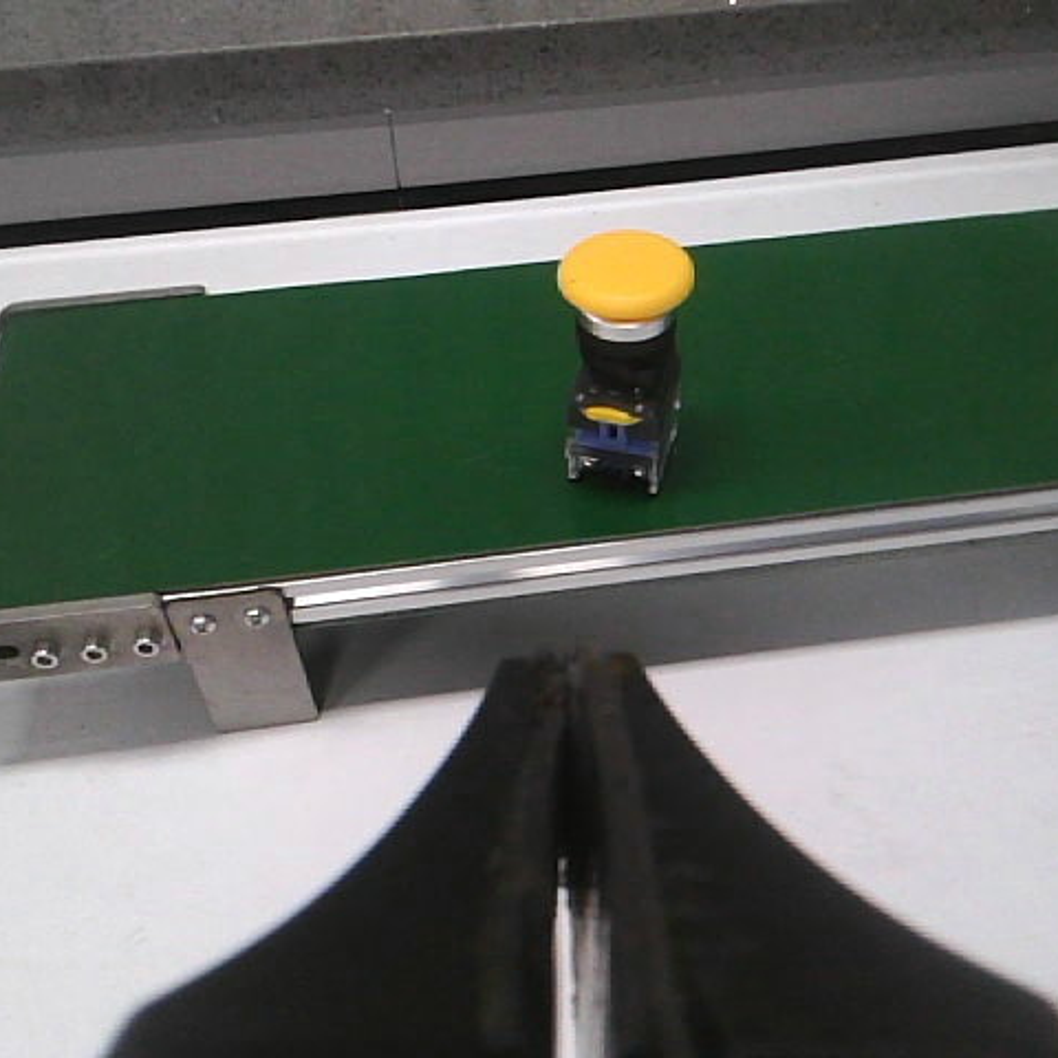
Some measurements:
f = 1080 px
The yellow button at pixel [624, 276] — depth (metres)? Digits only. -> 0.301
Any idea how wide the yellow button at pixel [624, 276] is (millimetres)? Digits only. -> 37
